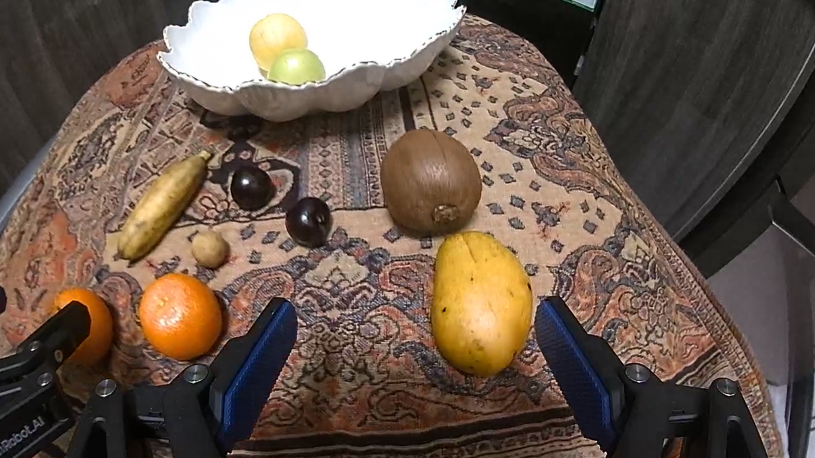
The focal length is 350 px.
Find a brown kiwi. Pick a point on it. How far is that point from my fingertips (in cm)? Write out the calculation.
Where the fingertips would meet: at (417, 300), depth ≈ 12.9 cm
Brown kiwi: at (430, 181), depth ≈ 18.1 cm
Ahead = object depth - fingertip depth = 18.1 - 12.9 = 5.2 cm
Right of the fingertips ≈ 0.7 cm
Down from the fingertips ≈ -4.8 cm
Total distance = √(ahead² + right² + down²) = √(5.2² + 0.7² + (-4.8)²) = 7.1 cm
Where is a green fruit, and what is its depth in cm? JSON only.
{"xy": [295, 67], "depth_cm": 24.1}
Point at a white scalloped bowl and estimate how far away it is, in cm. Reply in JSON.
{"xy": [365, 85], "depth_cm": 22.1}
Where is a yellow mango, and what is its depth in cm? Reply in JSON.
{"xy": [479, 309], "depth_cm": 14.9}
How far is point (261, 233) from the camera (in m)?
0.20
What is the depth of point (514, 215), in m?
0.22
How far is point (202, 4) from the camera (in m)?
0.29
